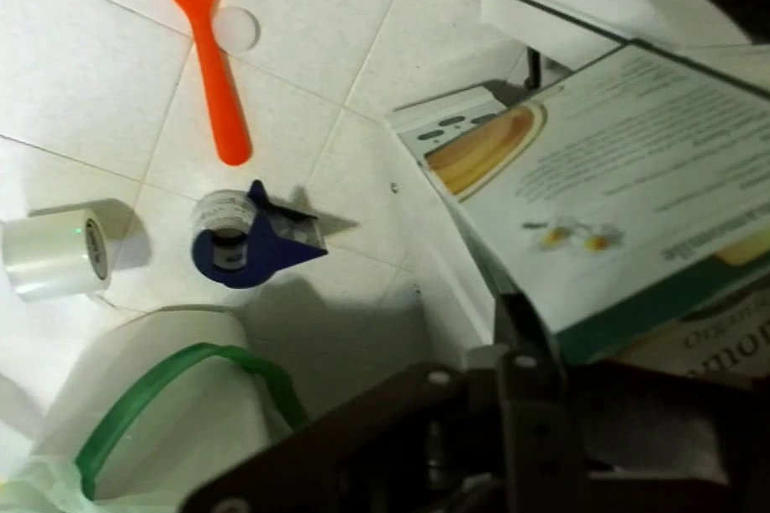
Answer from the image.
estimated width of the small white disc: 3 cm
the small white disc camera distance: 40 cm
